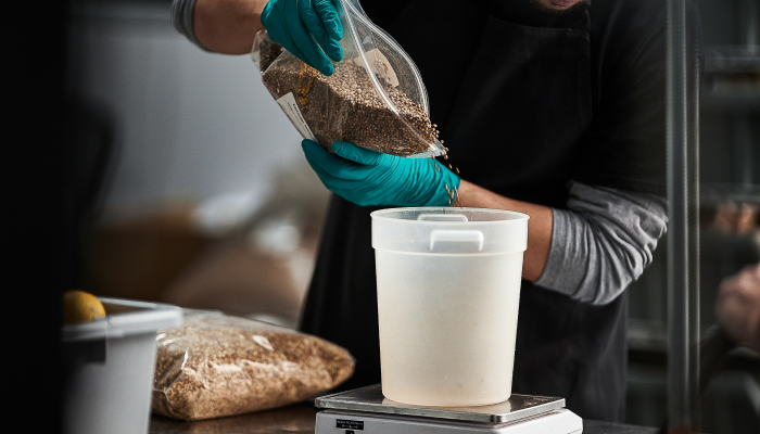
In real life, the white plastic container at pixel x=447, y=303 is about 0.8 feet long.
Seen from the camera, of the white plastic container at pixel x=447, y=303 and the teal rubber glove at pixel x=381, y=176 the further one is the teal rubber glove.
